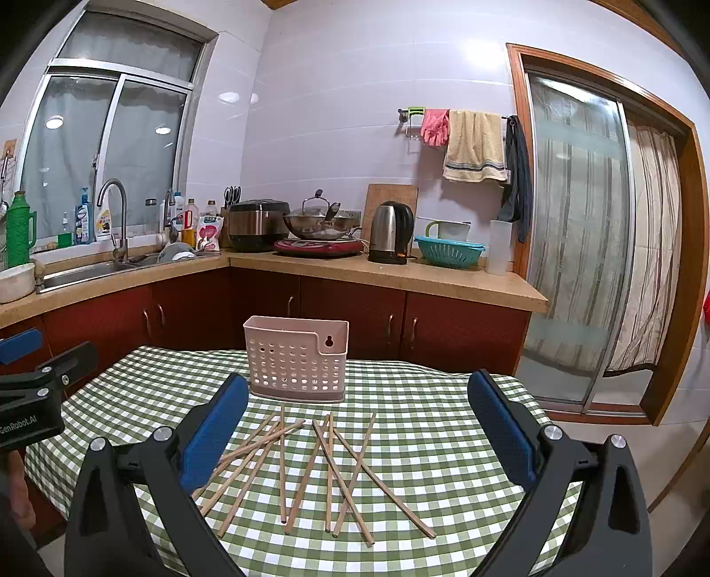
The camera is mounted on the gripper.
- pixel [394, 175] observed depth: 125.1 cm
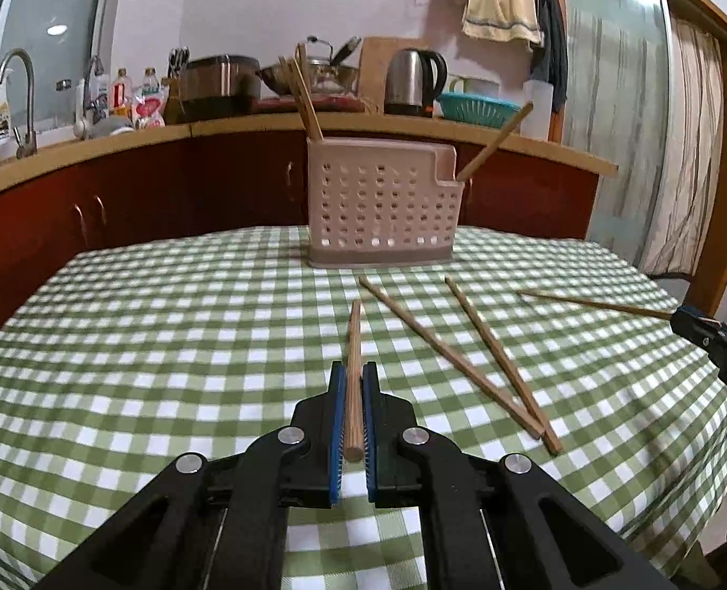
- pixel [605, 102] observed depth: 107.8 cm
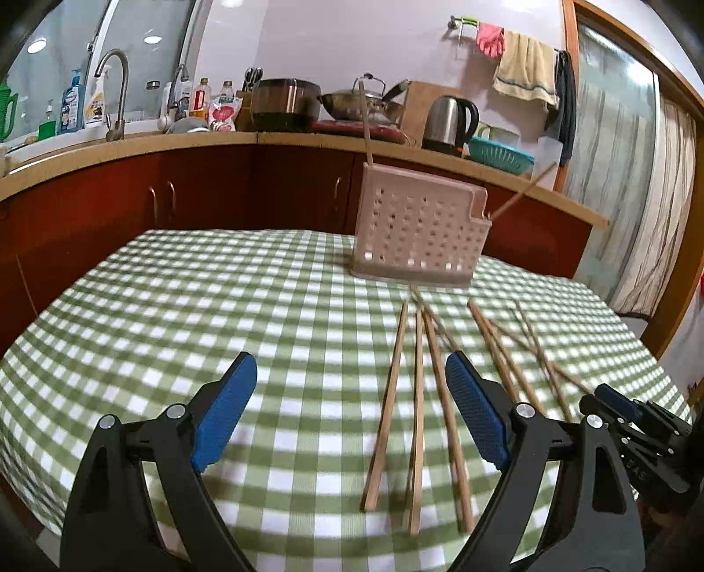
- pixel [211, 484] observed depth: 11.1 cm
